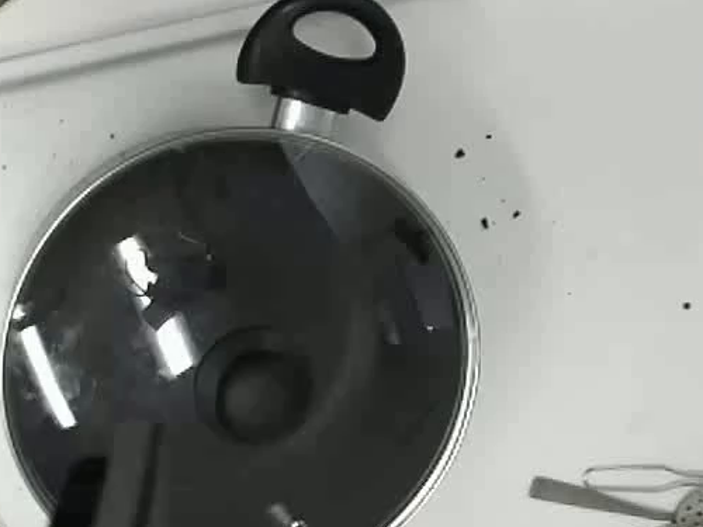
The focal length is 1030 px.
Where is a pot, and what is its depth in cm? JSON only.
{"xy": [245, 304], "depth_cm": 55.3}
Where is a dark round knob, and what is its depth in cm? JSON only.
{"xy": [265, 384], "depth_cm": 52.2}
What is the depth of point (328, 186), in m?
0.54
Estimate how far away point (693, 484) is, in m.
0.72
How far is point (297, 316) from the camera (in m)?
0.56
